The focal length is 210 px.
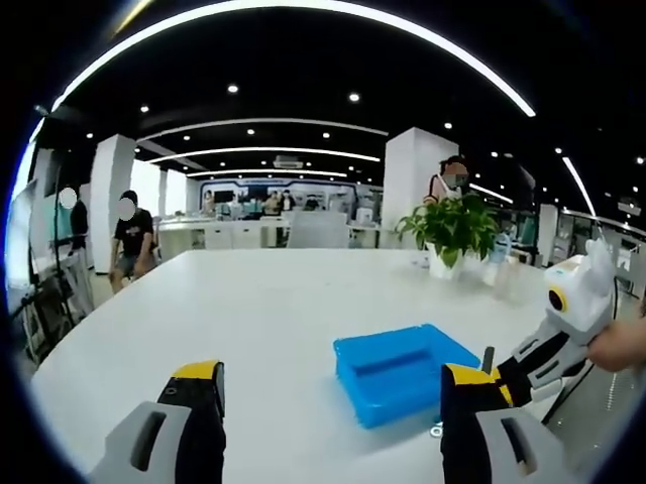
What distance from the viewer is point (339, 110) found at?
2.68 m

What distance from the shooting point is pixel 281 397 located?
220mm

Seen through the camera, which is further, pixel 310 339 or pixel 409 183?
pixel 409 183

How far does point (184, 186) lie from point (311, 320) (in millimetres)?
6222

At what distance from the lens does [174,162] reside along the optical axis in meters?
3.80

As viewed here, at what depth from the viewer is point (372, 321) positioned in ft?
1.41

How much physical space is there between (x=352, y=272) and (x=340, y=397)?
55.2 centimetres

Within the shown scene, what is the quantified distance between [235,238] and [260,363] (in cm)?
243.9

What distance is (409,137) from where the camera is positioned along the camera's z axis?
2698mm

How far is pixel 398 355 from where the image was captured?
0.30 metres

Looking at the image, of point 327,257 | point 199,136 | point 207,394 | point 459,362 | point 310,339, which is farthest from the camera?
point 199,136

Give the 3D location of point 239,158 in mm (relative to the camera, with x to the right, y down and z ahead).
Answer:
(-2408, -2637, 4538)

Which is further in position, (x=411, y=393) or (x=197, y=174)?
(x=197, y=174)

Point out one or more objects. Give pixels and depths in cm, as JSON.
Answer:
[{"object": "potted plant", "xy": [454, 227], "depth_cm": 61.0}]

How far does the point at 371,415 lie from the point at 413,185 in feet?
10.11

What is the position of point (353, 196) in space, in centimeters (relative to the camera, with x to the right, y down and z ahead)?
(46.3, -163.3, 501.9)

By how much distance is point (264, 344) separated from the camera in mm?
327

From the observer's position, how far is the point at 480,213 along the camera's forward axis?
61.2 cm
